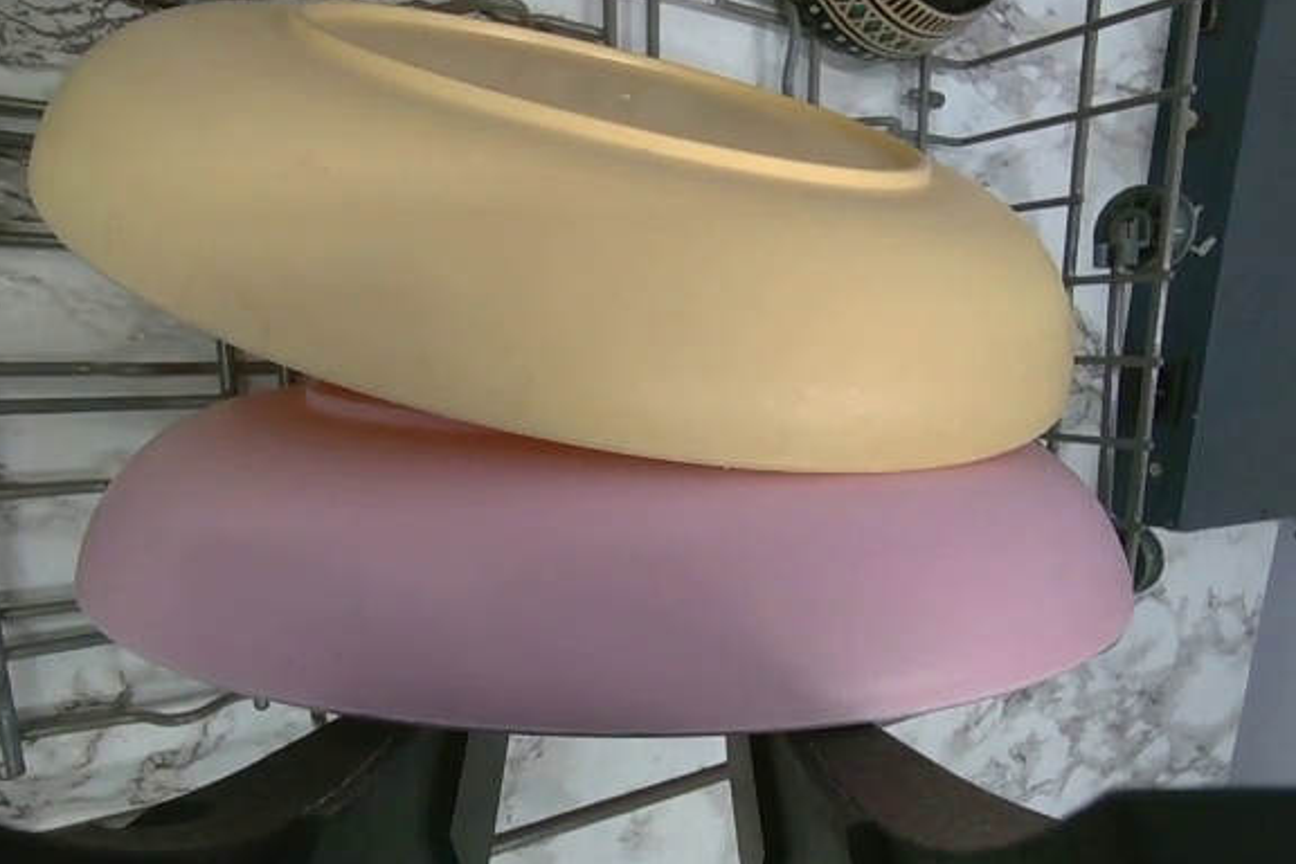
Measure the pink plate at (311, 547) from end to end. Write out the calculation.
True span ~ 14.4 cm
Endpoints: (87, 533), (1128, 618)
Apparent span = sqrt((1128 - 87)**2 + (618 - 533)**2) = 1044 px
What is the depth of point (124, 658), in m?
0.23
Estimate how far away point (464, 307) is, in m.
0.10
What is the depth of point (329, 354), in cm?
10.4
